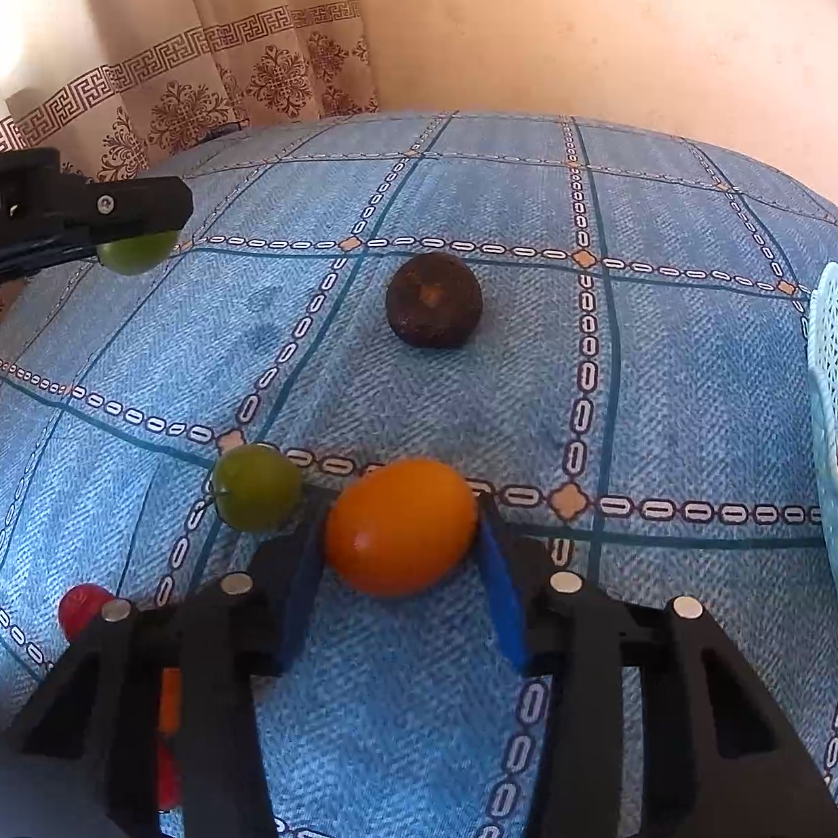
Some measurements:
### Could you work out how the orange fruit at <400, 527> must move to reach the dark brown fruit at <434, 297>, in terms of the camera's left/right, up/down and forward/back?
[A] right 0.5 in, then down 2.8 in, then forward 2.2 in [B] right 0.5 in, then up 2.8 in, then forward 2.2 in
[B]

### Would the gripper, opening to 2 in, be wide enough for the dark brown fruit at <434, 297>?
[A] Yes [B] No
[A]

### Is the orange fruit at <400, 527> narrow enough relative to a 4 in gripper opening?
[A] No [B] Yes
[B]

